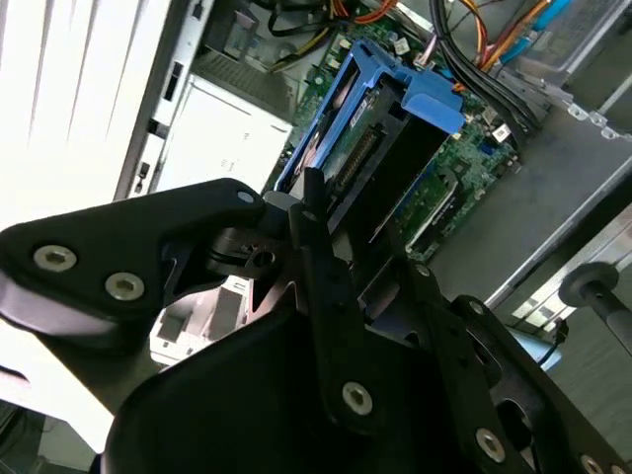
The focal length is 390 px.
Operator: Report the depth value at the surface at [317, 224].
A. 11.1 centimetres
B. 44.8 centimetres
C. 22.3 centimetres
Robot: A
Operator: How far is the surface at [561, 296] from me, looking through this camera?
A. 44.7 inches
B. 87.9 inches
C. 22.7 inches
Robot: C
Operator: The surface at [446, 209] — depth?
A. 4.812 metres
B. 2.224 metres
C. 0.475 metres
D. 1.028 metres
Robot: C
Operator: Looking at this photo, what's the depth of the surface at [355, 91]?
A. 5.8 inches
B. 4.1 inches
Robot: A
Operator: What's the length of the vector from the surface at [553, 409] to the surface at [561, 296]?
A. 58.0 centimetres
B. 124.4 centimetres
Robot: A
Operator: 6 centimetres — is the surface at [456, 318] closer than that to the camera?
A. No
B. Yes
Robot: A
